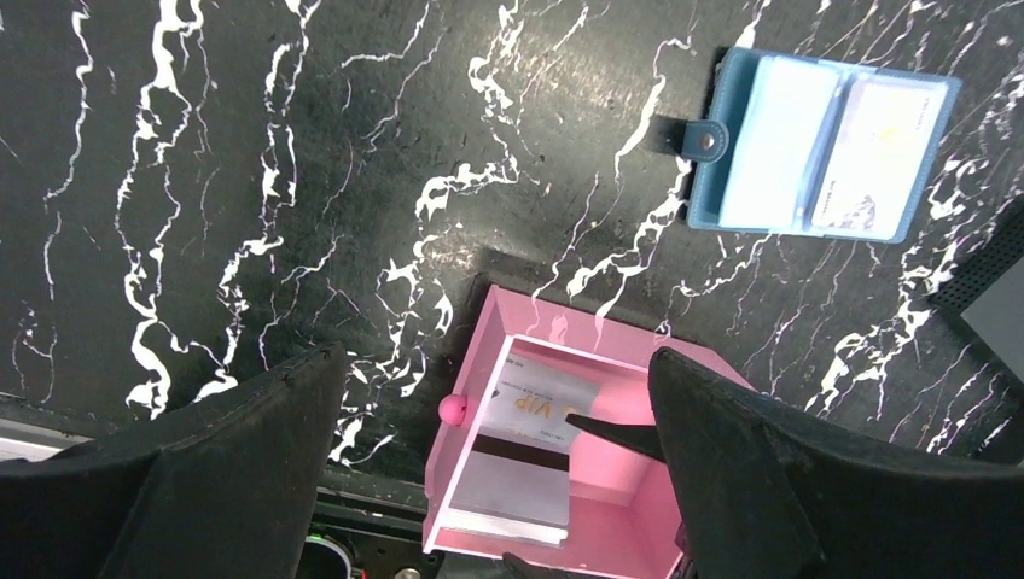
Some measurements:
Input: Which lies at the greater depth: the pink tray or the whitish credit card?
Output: the pink tray
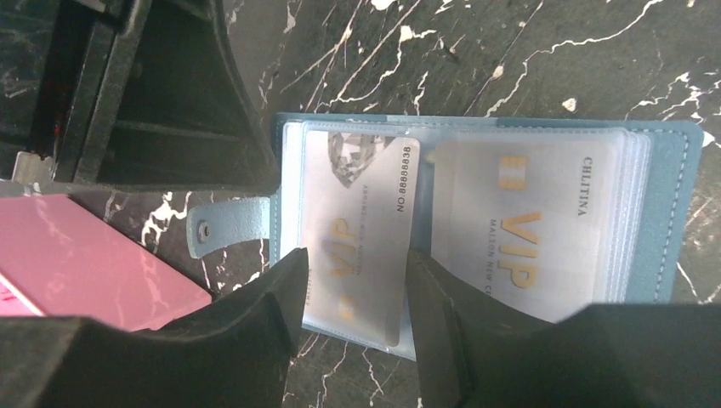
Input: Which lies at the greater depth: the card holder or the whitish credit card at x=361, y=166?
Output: the whitish credit card
